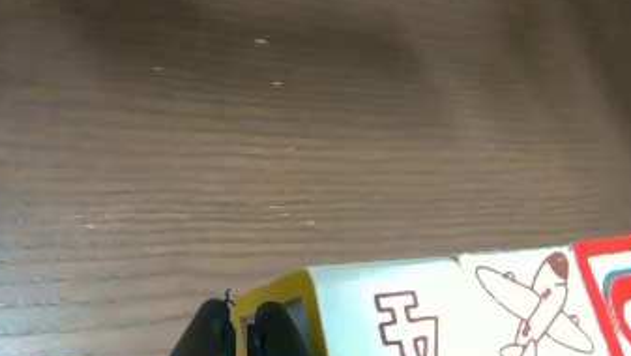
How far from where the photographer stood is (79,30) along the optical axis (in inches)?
7.43

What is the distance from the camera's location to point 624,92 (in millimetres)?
402

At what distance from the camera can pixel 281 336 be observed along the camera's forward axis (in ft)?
0.267

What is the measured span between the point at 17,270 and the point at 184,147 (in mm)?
69

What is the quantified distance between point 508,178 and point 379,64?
0.107m

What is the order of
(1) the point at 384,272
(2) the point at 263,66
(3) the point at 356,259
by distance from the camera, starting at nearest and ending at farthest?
(1) the point at 384,272, (2) the point at 263,66, (3) the point at 356,259

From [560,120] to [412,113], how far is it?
119mm

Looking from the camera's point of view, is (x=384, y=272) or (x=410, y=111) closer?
(x=384, y=272)

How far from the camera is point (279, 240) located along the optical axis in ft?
0.803

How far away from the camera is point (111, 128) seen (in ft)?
0.651

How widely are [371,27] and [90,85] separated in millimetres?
129

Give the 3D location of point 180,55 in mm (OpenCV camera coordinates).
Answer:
(-48, -44, 212)

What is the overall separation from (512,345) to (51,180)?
0.467 ft

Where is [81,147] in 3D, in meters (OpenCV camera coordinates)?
(-0.077, -0.010, 0.192)

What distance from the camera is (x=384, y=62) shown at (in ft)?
0.897

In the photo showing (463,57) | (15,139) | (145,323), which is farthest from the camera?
(463,57)

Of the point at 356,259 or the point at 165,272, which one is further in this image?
the point at 356,259

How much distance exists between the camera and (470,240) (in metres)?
0.317

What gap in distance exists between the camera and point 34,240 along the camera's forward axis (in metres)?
0.186

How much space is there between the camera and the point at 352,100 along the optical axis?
0.866 ft

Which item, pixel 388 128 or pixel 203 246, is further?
pixel 388 128

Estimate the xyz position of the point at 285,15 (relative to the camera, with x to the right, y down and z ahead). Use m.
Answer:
(-0.012, -0.065, 0.239)

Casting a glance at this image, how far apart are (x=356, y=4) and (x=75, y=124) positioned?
0.434ft
